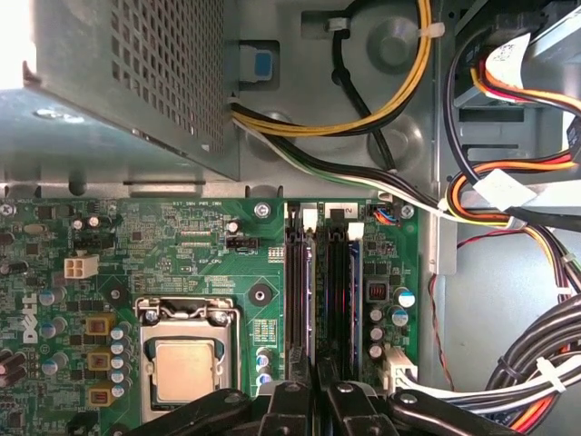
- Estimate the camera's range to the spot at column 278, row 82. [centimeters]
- 19.0 cm.
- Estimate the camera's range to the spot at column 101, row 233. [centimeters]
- 18.4 cm.
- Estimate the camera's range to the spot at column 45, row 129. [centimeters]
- 6.5 cm.
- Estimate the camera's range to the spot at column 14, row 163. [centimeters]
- 11.8 cm.
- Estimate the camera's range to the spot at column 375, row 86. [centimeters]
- 18.9 cm.
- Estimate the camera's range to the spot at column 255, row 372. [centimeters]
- 18.4 cm.
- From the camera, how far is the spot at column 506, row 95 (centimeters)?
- 12.3 cm.
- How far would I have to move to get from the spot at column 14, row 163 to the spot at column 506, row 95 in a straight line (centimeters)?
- 16.8 cm.
